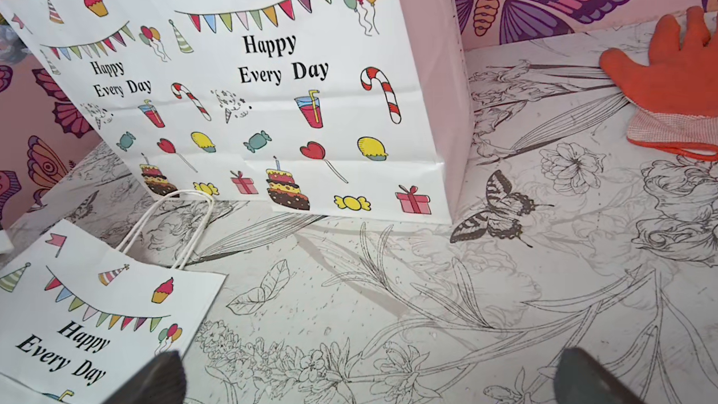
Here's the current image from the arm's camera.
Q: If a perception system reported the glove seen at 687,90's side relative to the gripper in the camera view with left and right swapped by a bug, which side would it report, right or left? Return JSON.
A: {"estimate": "left"}
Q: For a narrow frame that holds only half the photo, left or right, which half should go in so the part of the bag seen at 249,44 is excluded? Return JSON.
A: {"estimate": "right"}
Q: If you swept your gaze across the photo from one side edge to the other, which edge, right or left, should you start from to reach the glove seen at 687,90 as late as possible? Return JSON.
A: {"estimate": "left"}
